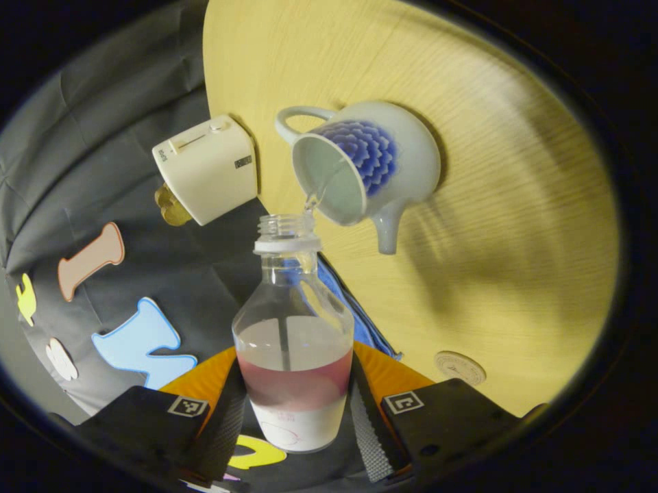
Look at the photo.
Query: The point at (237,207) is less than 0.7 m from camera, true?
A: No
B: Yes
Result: B
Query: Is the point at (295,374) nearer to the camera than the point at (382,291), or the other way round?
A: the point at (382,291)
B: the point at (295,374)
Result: B
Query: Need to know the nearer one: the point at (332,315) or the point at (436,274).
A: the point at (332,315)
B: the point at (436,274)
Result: A
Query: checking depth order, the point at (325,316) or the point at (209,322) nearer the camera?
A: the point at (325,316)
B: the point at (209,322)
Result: A
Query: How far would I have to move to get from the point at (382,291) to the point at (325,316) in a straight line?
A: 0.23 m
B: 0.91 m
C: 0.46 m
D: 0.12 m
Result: A
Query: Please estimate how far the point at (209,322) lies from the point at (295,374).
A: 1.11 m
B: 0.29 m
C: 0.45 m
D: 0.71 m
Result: C
